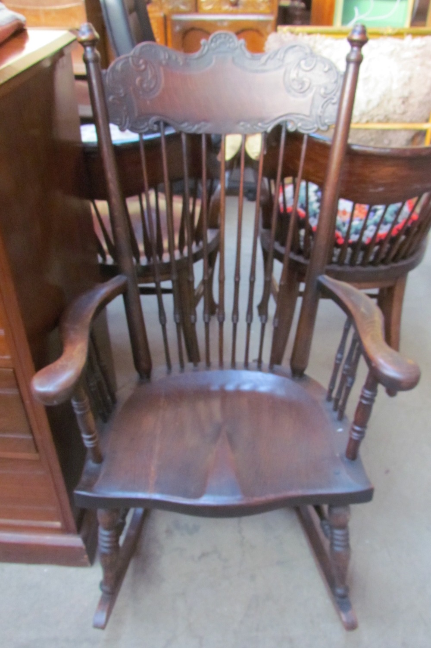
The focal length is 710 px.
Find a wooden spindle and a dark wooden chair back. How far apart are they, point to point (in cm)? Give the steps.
Wooden spindle: pixel (172, 250), depth ~ 140.7 cm
Dark wooden chair back: pixel (220, 113), depth ~ 130.7 cm
Offset in the image plane ~ 26.0 cm
Depth offset = 140.7 - 130.7 = 10.0 cm
Distance = sqrt(offset in the image plane**2 + depth offset**2) = sqrt(26.0**2 + 10.0**2) = 27.9 cm
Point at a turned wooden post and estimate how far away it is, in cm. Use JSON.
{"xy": [117, 204], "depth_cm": 132.6}
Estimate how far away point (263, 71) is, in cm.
128.8
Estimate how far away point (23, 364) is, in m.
1.232
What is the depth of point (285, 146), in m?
1.494
